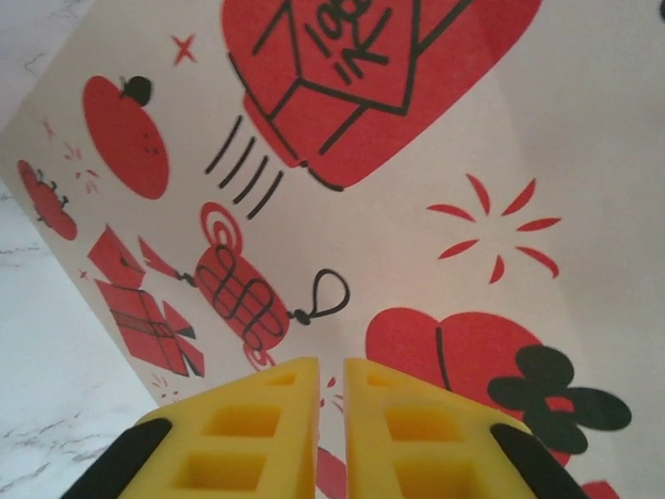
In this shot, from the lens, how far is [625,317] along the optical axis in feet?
0.293

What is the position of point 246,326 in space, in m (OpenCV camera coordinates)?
(-0.033, 0.030, 0.162)

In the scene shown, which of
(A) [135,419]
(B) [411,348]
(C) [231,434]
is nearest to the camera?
(C) [231,434]

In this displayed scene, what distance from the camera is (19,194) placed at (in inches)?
7.48

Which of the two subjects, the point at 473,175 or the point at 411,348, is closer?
the point at 473,175

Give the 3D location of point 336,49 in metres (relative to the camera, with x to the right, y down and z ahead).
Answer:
(0.001, -0.048, 0.100)

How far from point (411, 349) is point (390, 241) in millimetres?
33

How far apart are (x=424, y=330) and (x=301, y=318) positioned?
0.148 ft

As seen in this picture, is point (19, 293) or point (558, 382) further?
point (19, 293)

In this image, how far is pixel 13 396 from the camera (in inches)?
7.04

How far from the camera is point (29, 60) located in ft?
0.664

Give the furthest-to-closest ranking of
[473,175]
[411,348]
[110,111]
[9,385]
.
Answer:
[9,385]
[110,111]
[411,348]
[473,175]

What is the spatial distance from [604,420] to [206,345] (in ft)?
0.481

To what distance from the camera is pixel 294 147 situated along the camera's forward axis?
11.8cm

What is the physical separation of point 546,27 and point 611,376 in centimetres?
7.7

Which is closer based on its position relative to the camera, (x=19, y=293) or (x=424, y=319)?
(x=424, y=319)

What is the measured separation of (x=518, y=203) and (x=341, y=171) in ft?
0.148

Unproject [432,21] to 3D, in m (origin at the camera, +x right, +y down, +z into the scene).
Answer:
(0.021, -0.048, 0.087)

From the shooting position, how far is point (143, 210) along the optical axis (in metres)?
0.169

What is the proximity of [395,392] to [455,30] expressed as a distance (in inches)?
2.86

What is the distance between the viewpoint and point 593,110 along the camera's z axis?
0.079m

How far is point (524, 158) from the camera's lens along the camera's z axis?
0.088 metres

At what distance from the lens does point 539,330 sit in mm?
99
